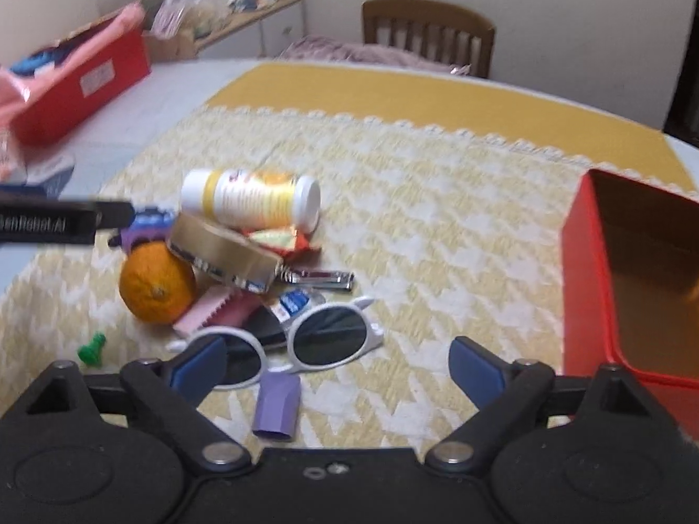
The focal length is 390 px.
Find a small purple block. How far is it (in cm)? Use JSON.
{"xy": [279, 396], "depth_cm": 19.7}
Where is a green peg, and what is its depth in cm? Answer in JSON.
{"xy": [89, 354], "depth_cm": 21.7}
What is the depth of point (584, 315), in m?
0.196
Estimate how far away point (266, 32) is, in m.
0.935
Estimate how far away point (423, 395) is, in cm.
20.9
